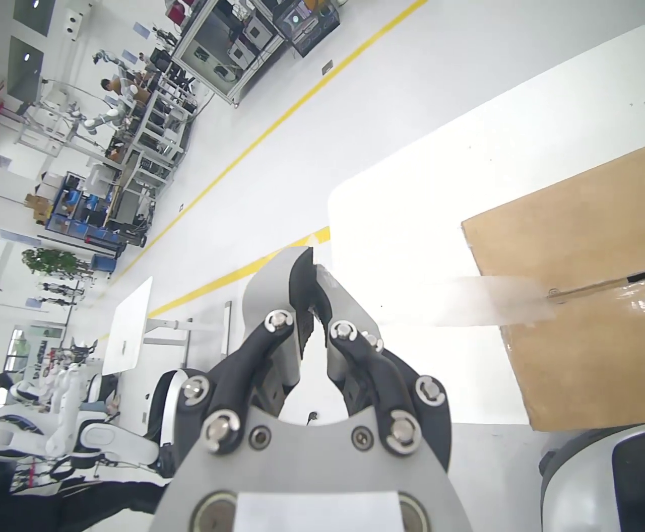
1. In three-dimensional space, how far apart are the spot at pixel (391, 11) and the spot at pixel (390, 54)? Answer in a sentence.
I'd say 1.6 feet.
2. So which is further, the spot at pixel (391, 11) or the spot at pixel (528, 438)? Answer in a sentence.
I think the spot at pixel (391, 11).
3. Give me the depth of the spot at pixel (85, 211). Tell me briefly.
Estimated at 16.0 feet.
4. camera to the spot at pixel (390, 54) distance pls
Answer in a sentence.
It's 5.1 feet away.
5. Less than 0.2 feet from the camera: is that where the spot at pixel (266, 298) is?
no
